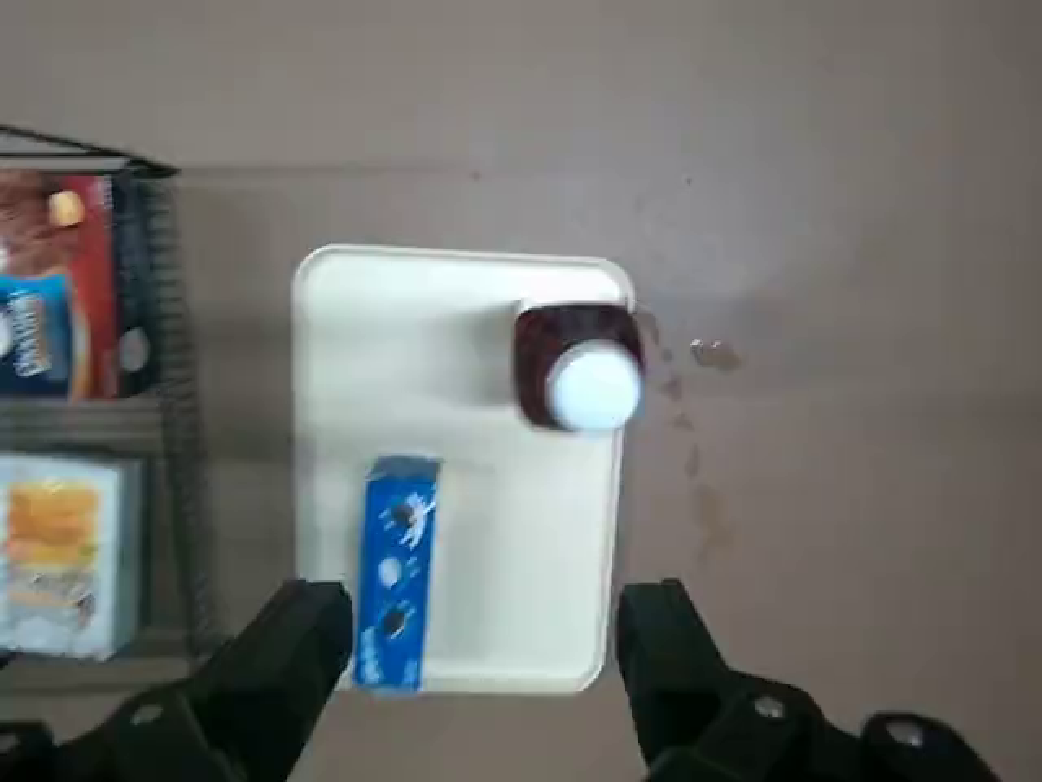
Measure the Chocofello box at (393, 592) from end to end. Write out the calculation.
Physical size ≈ 18.2 cm
Endpoints: (386, 691), (404, 457)
Size in the image = √((404 - 386)² + (691 - 457)²) = 235 px
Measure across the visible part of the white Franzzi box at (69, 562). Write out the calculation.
Physical size ≈ 15.9 cm
Endpoints: (68, 655), (71, 454)
Size in the image = √((71 - 68)² + (655 - 454)²) = 201 px
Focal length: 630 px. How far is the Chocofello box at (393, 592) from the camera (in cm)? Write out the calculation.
Depth = focal length · physical size / size in the image = 630 · 18.2 / 235 = 48.8 cm
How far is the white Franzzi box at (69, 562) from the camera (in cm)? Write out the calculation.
Depth = focal length · physical size / size in the image = 630 · 15.9 / 201 = 49.8 cm
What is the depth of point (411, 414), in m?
0.519
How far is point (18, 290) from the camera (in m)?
0.430
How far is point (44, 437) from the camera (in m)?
0.509
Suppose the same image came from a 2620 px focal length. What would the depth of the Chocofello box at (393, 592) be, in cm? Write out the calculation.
Depth = focal length · physical size / size in the image = 2620 · 18.2 / 235 = 202.9 cm
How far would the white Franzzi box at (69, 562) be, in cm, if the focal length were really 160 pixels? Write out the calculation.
Depth = focal length · physical size / size in the image = 160 · 15.9 / 201 = 12.7 cm
